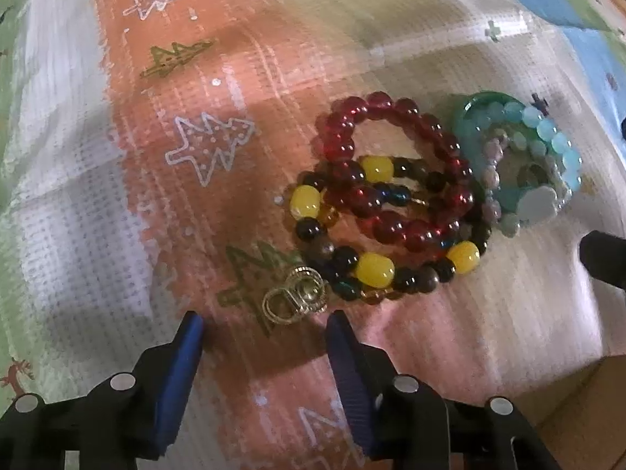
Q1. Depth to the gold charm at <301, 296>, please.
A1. 12.7 centimetres

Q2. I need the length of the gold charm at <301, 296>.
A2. 2.6 centimetres

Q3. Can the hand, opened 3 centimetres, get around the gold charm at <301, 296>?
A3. Yes

